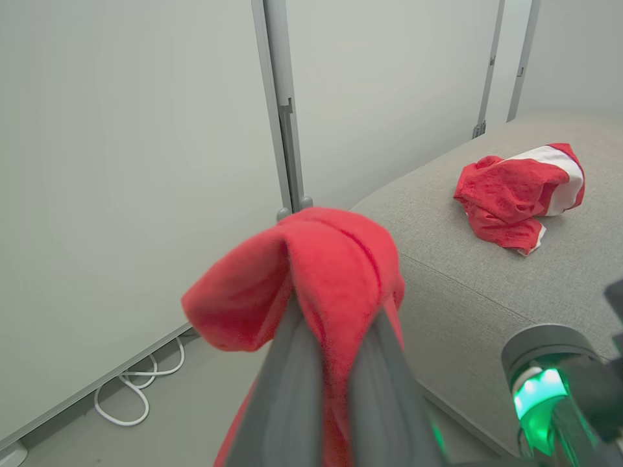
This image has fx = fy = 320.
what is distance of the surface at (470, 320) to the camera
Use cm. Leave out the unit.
39.4
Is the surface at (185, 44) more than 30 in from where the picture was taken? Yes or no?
No
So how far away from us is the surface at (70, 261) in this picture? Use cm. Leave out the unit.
55.0
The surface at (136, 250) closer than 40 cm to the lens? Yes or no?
No
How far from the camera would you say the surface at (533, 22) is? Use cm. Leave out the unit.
103.4
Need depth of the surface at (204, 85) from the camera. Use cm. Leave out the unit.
58.3
